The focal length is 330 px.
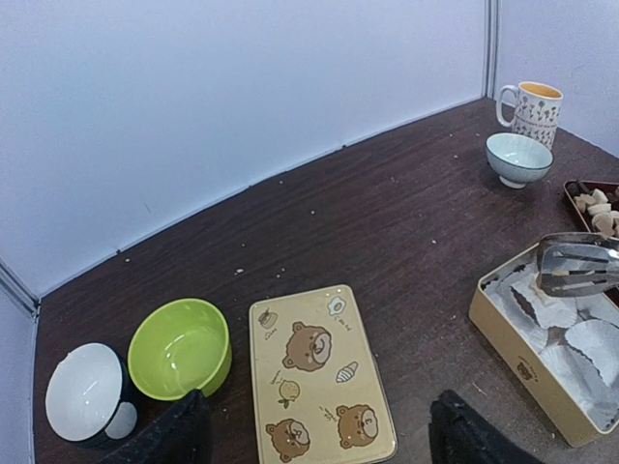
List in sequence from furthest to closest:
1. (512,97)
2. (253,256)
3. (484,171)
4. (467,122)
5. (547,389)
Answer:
1. (512,97)
2. (467,122)
3. (484,171)
4. (253,256)
5. (547,389)

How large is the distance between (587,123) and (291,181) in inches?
27.71

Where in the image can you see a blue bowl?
(518, 158)

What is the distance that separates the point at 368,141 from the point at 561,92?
1.694 feet

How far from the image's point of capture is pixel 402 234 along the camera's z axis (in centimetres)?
41.6

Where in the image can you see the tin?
[521, 362]

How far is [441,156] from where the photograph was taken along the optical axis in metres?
0.541

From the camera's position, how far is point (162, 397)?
9.64 inches

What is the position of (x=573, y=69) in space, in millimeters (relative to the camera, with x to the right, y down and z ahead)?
(587, -398, 517)

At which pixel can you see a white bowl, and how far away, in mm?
[84, 392], 271 mm

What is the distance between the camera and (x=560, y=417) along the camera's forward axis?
0.199 m

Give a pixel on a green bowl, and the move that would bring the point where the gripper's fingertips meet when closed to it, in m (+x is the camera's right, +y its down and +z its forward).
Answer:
(179, 349), offset (-0.153, 0.065, 0.230)

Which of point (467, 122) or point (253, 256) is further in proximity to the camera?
point (467, 122)

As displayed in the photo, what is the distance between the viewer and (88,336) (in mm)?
366

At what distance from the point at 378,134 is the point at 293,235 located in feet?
1.058

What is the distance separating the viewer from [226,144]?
0.516m

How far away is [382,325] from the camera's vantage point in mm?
326

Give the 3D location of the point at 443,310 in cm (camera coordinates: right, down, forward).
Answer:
(13.4, 7.3, 32.5)

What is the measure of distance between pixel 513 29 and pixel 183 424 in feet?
3.099

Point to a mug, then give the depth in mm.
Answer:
[531,107], 454 mm

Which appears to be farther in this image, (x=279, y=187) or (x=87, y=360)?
(x=279, y=187)

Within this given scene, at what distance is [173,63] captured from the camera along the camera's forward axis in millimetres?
399
